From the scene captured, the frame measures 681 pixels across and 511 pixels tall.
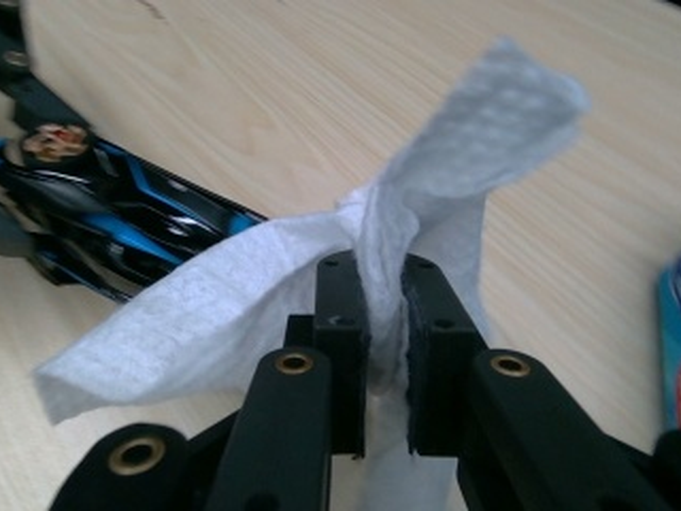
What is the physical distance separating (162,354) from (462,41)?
1.007ft

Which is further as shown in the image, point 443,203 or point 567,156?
point 567,156

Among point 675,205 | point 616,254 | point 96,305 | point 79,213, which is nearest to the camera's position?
point 79,213

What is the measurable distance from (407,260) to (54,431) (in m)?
0.136

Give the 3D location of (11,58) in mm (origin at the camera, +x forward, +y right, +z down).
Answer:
(151, -111, -66)

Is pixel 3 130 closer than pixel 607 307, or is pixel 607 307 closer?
pixel 607 307

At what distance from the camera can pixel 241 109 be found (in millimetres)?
258

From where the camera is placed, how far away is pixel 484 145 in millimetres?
97

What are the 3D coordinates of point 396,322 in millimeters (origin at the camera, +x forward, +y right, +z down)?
(90, 11, 13)

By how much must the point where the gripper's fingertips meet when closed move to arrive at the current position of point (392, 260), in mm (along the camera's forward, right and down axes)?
(-18, 5, -5)

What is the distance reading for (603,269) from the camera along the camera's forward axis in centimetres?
21.2

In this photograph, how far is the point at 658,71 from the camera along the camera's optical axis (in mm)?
315

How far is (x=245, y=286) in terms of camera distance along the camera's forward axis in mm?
93

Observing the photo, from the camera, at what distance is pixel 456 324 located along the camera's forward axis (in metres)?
0.073

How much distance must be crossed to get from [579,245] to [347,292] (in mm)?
176

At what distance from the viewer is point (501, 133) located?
9.6 centimetres

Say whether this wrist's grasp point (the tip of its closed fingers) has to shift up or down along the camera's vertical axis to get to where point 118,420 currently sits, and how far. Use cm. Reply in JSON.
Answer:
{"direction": "down", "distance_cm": 5.0}

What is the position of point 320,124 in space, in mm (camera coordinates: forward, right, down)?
(256, -11, -72)

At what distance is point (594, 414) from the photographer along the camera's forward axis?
0.565 feet

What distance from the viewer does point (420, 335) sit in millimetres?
76

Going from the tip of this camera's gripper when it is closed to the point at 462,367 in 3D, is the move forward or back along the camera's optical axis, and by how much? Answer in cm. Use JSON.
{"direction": "back", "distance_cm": 4.0}

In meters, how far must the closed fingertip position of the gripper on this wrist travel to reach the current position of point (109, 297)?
0.097

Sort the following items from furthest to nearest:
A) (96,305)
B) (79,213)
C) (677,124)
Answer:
1. (677,124)
2. (96,305)
3. (79,213)

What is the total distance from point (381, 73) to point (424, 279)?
232 mm

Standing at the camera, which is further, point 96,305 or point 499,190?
point 499,190

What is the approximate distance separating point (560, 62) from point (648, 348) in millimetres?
207

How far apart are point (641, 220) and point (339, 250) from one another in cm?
19.9
